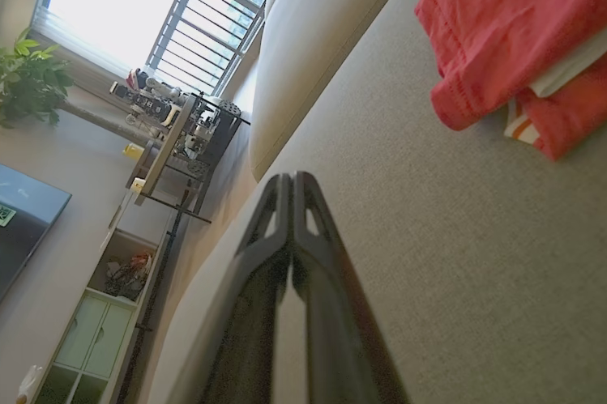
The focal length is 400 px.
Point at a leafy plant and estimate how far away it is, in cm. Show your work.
Pixel: (24, 80)
Opposite edges: (10, 50), (45, 120)
Size in the image = sqrt((45 - 10)^2 + (120 - 50)^2) = 78 px
Physical size ≈ 63.7 cm
Distance from the camera = focal length * physical size / size in the image = 400 * 63.7 / 78 = 326.7 cm
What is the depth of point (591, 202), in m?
0.151
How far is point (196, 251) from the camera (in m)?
2.470
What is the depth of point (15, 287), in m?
2.473
